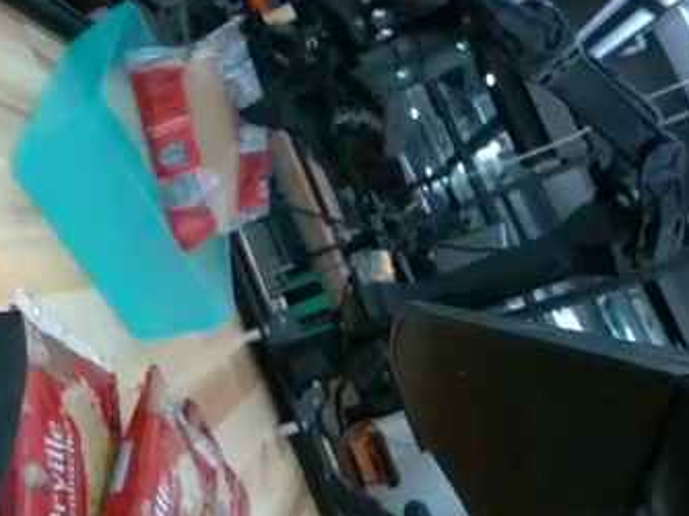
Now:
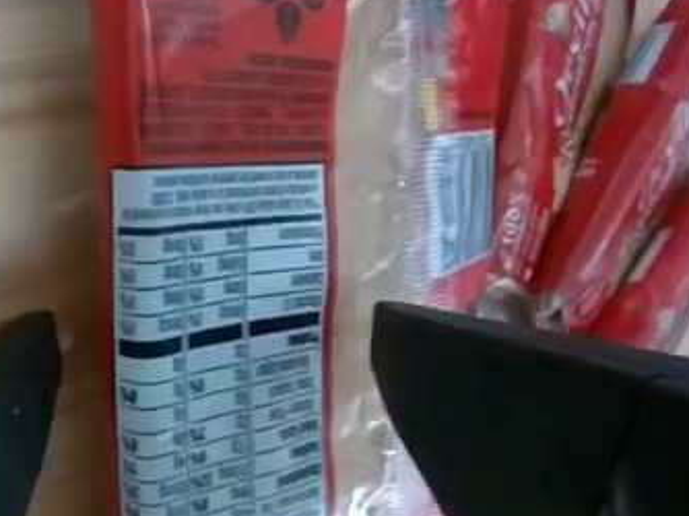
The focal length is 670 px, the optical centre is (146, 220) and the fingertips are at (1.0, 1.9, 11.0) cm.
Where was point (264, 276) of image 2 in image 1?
out of view
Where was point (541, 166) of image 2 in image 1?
out of view
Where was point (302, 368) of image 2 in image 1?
out of view
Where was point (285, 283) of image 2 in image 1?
out of view
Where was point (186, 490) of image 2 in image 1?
out of view
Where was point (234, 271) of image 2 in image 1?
out of view
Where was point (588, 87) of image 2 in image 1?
[87, 503]
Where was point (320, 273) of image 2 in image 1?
out of view
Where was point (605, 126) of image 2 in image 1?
out of view
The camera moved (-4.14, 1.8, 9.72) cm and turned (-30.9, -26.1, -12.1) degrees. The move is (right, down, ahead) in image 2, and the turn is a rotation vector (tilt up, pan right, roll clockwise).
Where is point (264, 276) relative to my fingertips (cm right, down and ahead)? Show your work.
In image 1: out of view, so can't triangulate
Estimated depth ≈ 10.6 cm
Right of the camera = (x − centre x) × depth / focal length = (264 − 146) × 10.6 / 670 = 1.9 cm
Down from the camera = (y − centre y) × depth / focal length = (276 − 220) × 10.6 / 670 = 0.9 cm
Offset = (right, down, depth) − fingertips = (1.9, 0.9, 10.6) − (1.0, 1.9, 11.0) = (0.9, -1.0, -0.4) cm
Between the fingers? maybe
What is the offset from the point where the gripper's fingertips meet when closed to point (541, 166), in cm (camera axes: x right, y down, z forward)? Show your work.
In image 1: out of view, so can't triangulate
Estimated depth ≈ 20.4 cm
Right of the camera ≈ 12.2 cm
Down from the camera ≈ -1.7 cm
Offset = (right, down, depth) − fingertips = (12.2, -1.7, 20.4) − (1.0, 1.9, 11.0) = (11.2, -3.6, 9.4) cm
Between the fingers? no
